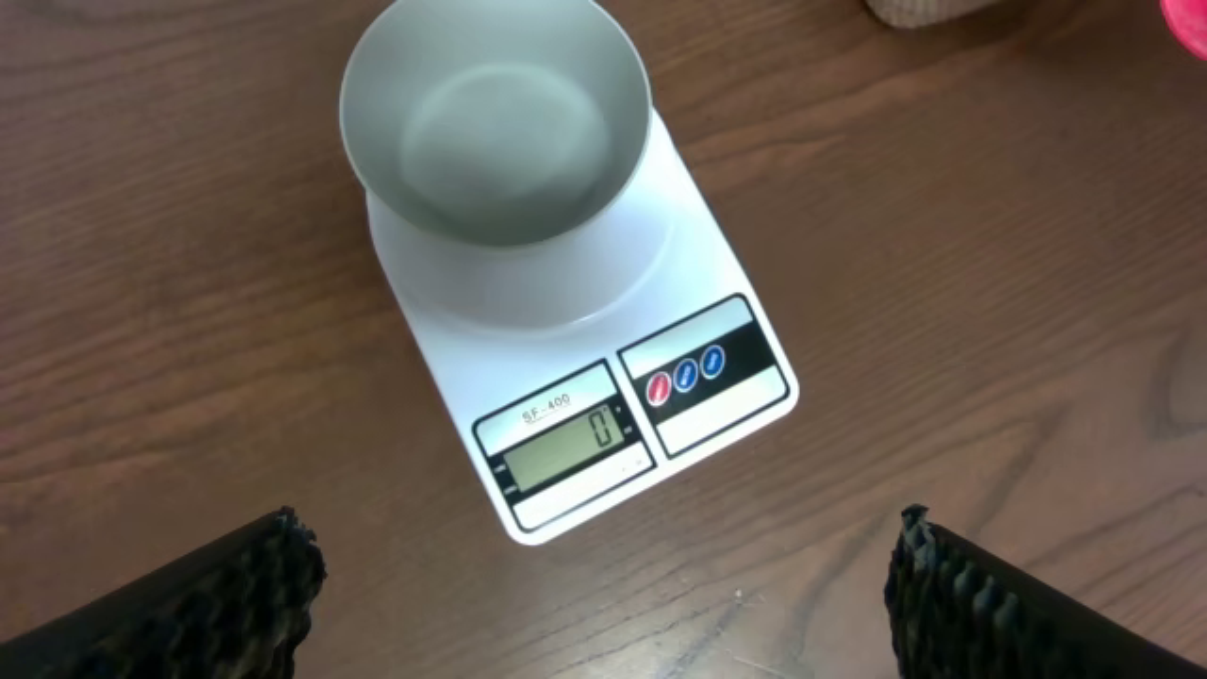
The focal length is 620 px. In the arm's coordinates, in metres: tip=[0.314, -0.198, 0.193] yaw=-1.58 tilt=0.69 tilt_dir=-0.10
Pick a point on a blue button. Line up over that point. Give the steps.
Blue button: at (713, 355)
Spot straight below the gripper: (571, 509)
Offset right in the picture ≈ 0.065 m
Offset up in the picture ≈ 0.071 m
Picture right, in the arm's axes = (cos(yaw), sin(yaw)) = (cos(-1.58), sin(-1.58)) = (-0.009, -1.000)
Picture up, in the arm's axes = (-sin(yaw), cos(yaw)) = (1.000, -0.009)
Move = offset right * picture right + offset up * picture up = 0.065 * (-0.009, -1.000) + 0.071 * (1.000, -0.009) = (0.070, -0.066) m
New position = tip + move = (0.314, -0.198) + (0.070, -0.066) = (0.384, -0.264) m
Length of the move = sqrt(0.070^2 + (-0.066)^2) = 0.096 m
Lined up already (within 0.02 m)? 0.096 >= 0.02, so no
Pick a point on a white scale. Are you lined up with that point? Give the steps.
White scale: at (600, 347)
Spot straight below the gripper: (571, 509)
Offset right in the picture ≈ 0.011 m
Offset up in the picture ≈ 0.072 m
Picture right, in the arm's axes = (cos(yaw), sin(yaw)) = (cos(-1.58), sin(-1.58)) = (-0.009, -1.000)
Picture up, in the arm's axes = (-sin(yaw), cos(yaw)) = (1.000, -0.009)
Move = offset right * picture right + offset up * picture up = 0.011 * (-0.009, -1.000) + 0.072 * (1.000, -0.009) = (0.072, -0.012) m
New position = tip + move = (0.314, -0.198) + (0.072, -0.012) = (0.386, -0.210) m
Length of the move = sqrt(0.072^2 + (-0.012)^2) = 0.073 m
Lined up (within 0.02 m)? 0.073 >= 0.02, so no
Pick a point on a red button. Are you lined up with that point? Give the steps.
Red button: at (661, 383)
Spot straight below the gripper: (571, 509)
Offset right in the picture ≈ 0.040 m
Offset up in the picture ≈ 0.057 m
Picture right, in the arm's axes = (cos(yaw), sin(yaw)) = (cos(-1.58), sin(-1.58)) = (-0.009, -1.000)
Picture up, in the arm's axes = (-sin(yaw), cos(yaw)) = (1.000, -0.009)
Move = offset right * picture right + offset up * picture up = 0.040 * (-0.009, -1.000) + 0.057 * (1.000, -0.009) = (0.057, -0.041) m
New position = tip + move = (0.314, -0.198) + (0.057, -0.041) = (0.371, -0.239) m
Length of the move = sqrt(0.057^2 + (-0.041)^2) = 0.070 m
Lined up (within 0.02 m)? 0.070 >= 0.02, so no
